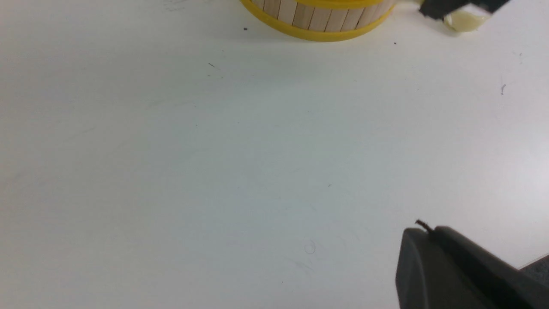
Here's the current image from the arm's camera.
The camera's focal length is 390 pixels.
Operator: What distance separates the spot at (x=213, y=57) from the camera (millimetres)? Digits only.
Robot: 420
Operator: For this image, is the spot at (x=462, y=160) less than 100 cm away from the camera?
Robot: yep
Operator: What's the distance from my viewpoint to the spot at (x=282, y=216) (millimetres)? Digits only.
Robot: 365
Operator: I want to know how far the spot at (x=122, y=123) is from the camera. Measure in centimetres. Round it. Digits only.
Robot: 38
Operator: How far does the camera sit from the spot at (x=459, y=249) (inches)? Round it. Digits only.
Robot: 4
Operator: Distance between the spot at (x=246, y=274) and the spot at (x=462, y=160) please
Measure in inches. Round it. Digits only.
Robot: 10
